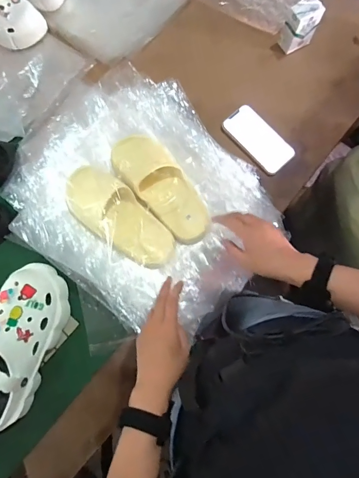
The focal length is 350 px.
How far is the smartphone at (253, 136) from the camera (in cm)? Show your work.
Opposite edges: (231, 114), (284, 166)
Physical size across the line of sight ≈ 16.2 cm
Size in the image = √((284 - 231)² + (166 - 114)²) = 74 px
Depth = focal length · physical size / size in the image = 350 · 16.2 / 74 = 76.6 cm
